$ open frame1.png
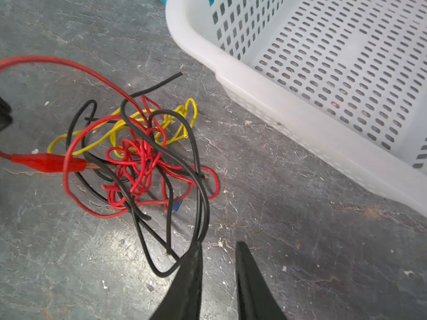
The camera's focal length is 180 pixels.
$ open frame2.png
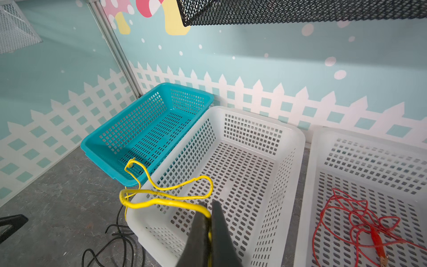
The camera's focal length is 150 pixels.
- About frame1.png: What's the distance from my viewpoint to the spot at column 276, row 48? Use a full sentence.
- The spot at column 276, row 48 has a depth from the camera of 216 mm.
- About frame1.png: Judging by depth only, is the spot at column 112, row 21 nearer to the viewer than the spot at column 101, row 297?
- No
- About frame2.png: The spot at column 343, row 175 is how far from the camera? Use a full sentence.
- The camera sees the spot at column 343, row 175 at a depth of 370 mm.
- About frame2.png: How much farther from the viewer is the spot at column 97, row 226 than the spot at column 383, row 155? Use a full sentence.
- Relative to the camera, the spot at column 97, row 226 is deeper than the spot at column 383, row 155 by 54 mm.
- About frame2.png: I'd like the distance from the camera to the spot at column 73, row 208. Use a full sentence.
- The photo places the spot at column 73, row 208 at a depth of 408 mm.
